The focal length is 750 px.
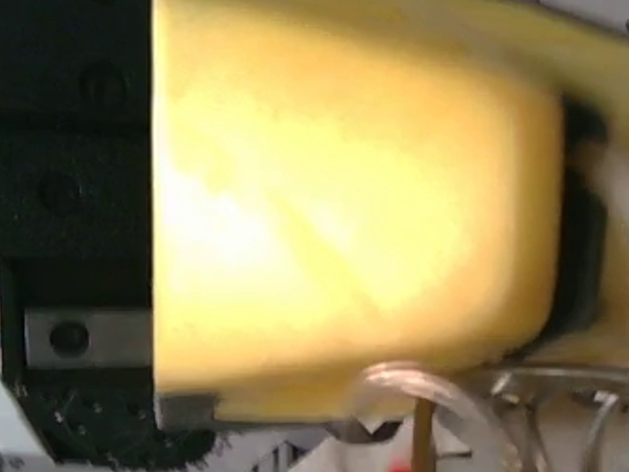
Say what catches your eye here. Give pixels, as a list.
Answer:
- key [425, 469]

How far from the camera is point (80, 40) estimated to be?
0.114 metres

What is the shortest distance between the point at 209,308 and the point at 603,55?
0.039 m

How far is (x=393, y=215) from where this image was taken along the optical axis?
52 mm

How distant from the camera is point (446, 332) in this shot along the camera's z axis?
0.051 meters

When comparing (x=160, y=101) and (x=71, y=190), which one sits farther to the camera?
(x=71, y=190)

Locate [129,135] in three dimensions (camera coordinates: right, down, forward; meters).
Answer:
(-0.027, -0.015, 0.119)

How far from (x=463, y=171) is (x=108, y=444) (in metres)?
0.209

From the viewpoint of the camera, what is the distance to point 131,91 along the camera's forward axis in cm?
11.6

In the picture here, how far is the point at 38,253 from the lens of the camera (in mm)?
119

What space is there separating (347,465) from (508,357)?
629 mm

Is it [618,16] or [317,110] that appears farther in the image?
[618,16]

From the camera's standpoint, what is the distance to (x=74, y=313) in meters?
0.126

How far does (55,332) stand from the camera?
12.7 cm

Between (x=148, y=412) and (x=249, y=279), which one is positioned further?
(x=148, y=412)

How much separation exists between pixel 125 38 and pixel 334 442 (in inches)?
24.72

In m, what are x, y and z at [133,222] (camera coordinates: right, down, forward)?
(-0.027, -0.002, 0.121)

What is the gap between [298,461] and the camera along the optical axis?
753 mm
